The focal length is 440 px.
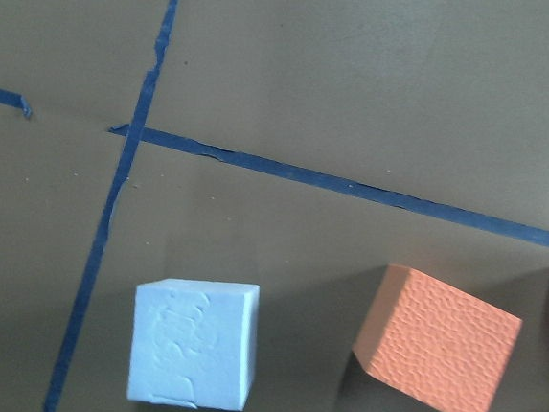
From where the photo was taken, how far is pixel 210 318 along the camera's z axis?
23.8cm

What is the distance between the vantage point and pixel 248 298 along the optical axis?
243 mm

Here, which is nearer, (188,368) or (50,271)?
(188,368)

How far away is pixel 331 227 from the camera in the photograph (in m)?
0.29

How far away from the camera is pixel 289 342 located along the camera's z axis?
28.9cm

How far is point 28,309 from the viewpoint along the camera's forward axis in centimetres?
30.3

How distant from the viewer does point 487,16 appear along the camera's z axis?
0.30 meters

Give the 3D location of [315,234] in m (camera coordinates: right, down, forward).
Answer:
(0.027, 0.019, 0.295)

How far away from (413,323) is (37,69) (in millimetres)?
305

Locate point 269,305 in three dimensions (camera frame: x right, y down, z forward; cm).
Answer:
(-0.3, 6.5, 29.2)

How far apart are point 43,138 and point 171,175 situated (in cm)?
9.7

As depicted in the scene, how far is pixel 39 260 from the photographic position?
0.31 metres

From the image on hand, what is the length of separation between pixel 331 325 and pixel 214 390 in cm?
9.0

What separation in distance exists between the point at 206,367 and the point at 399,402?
0.13 metres

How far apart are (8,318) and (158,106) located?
0.582 ft

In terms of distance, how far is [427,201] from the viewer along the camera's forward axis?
29.2cm

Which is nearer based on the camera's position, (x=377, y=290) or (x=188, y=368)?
(x=188, y=368)

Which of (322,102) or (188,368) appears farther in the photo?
(322,102)

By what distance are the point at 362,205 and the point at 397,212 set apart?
0.075 feet

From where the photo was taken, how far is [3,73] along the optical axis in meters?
0.32

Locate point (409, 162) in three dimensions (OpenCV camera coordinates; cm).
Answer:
(9.0, -2.9, 29.5)
